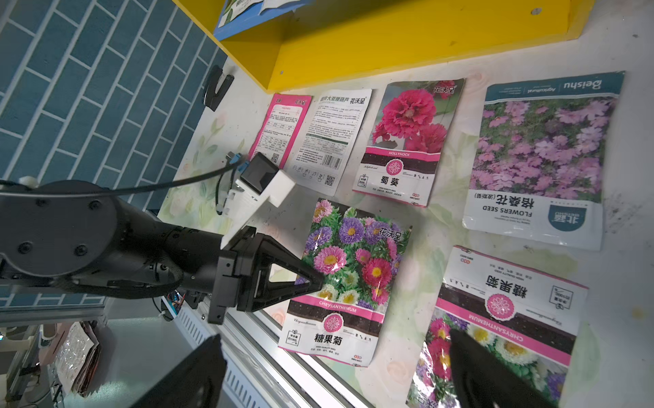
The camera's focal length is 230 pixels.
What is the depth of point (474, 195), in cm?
26.8
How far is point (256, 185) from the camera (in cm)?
21.4
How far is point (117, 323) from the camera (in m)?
0.604
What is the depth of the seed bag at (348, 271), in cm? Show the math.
True size ≈ 15.9 cm
Edges: (325, 356), (365, 211)
Apparent size = √((365 − 325)² + (356 − 211)²) = 150 px
Depth = focal length × true size / apparent size = 230 × 15.9 / 150 = 24.4 cm
